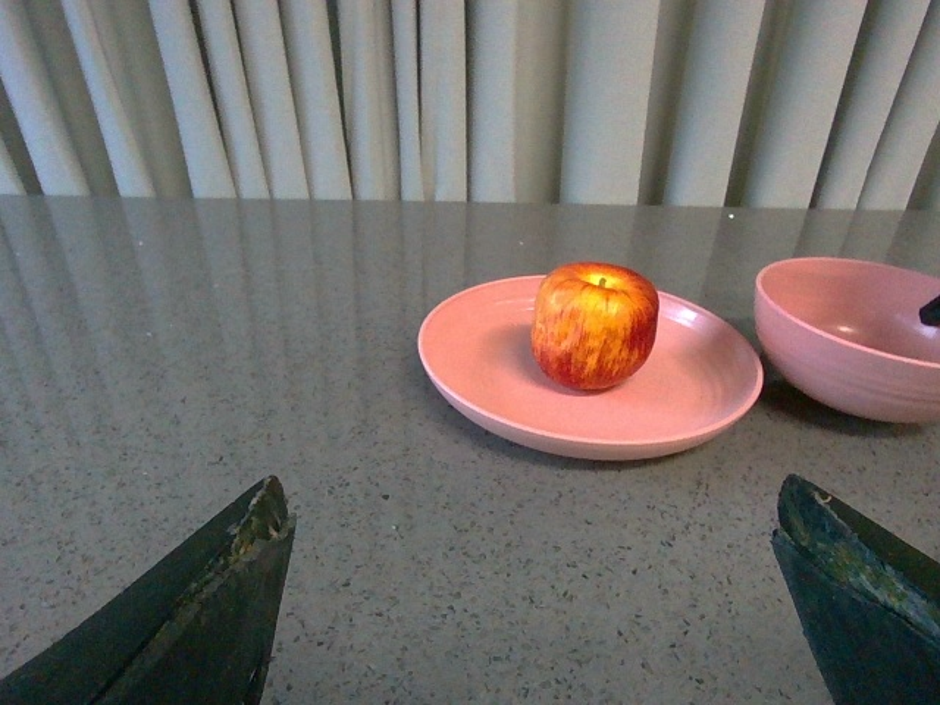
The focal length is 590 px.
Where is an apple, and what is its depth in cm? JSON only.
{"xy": [595, 307], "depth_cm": 29.8}
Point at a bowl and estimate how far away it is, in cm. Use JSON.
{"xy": [867, 322], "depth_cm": 37.8}
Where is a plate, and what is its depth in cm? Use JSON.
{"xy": [699, 381], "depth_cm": 34.1}
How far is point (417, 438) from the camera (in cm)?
30.1
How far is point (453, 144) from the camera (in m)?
0.68
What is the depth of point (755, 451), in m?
0.30
